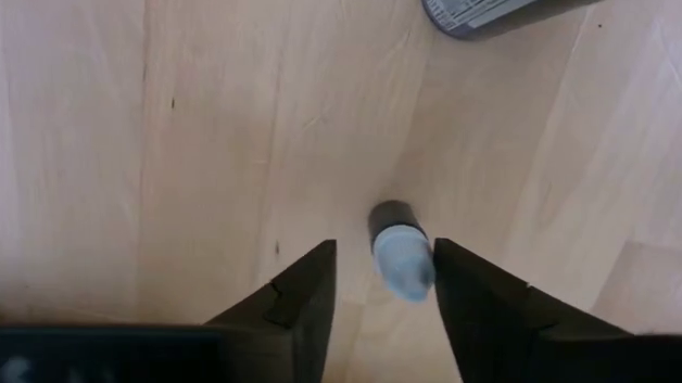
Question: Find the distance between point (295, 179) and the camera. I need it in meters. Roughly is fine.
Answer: Approx. 0.12m.

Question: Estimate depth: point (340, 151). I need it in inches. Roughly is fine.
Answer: Approx. 5in.

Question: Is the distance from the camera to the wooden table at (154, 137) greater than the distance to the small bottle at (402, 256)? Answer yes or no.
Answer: Yes.

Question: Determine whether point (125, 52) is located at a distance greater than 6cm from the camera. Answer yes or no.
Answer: Yes.

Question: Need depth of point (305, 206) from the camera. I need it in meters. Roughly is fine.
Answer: Approx. 0.13m.

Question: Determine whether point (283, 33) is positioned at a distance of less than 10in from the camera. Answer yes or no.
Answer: Yes.

